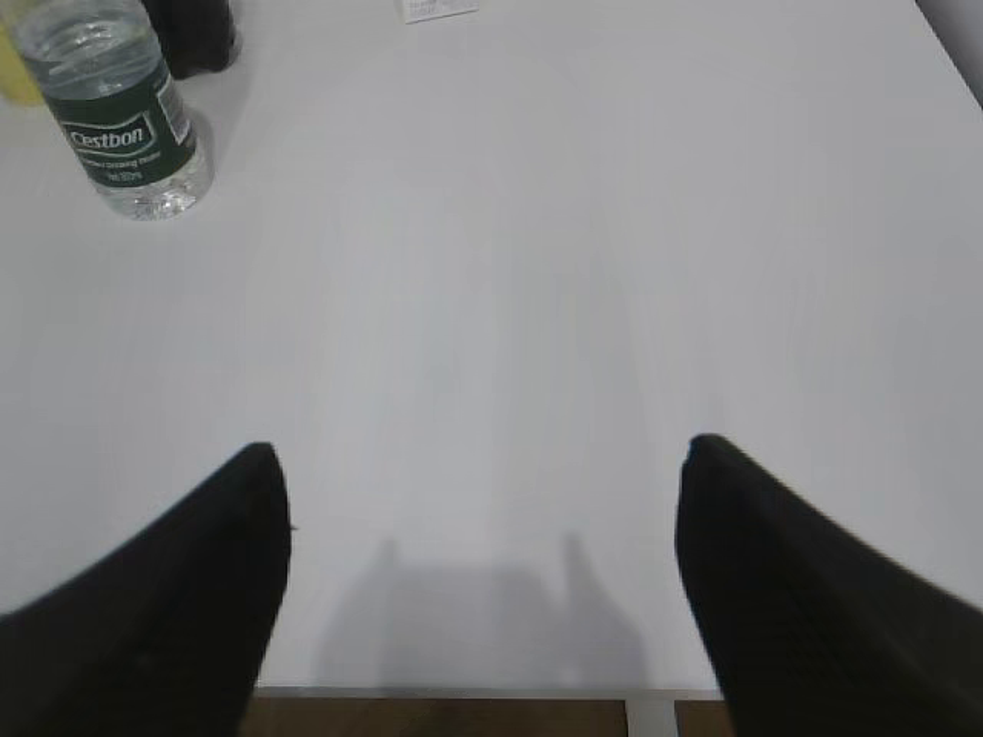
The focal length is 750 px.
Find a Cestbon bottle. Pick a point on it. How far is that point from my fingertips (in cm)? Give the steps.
Where the fingertips would meet: pixel (487, 498), depth ≈ 12.1 cm
Cestbon bottle: pixel (122, 115), depth ≈ 33.3 cm
Forward = object depth - fingertip depth = 33.3 - 12.1 = 21.2 cm
Right of the fingertips ≈ -16.2 cm
Down from the fingertips ≈ -12.4 cm
Total distance = √(forward² + right² + down²) = √(21.2² + (-16.2)² + (-12.4)²) = 29.4 cm
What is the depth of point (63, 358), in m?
0.334
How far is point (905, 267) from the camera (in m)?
0.350
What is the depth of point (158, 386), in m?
0.324
